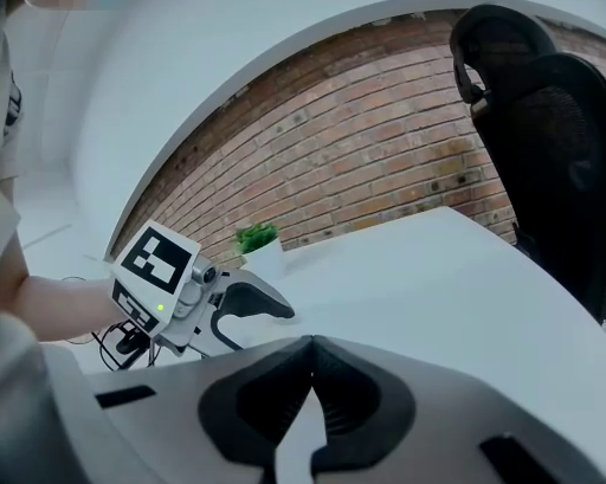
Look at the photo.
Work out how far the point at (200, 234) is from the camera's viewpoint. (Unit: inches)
40.6 in
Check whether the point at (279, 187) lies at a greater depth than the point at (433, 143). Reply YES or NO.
YES
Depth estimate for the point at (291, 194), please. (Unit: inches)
29.4 in
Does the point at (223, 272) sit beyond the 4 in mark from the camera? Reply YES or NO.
YES
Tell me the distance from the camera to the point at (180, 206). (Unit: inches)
39.7 in
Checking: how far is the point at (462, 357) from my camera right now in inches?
4.4 in
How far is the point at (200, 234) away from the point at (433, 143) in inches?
49.5 in
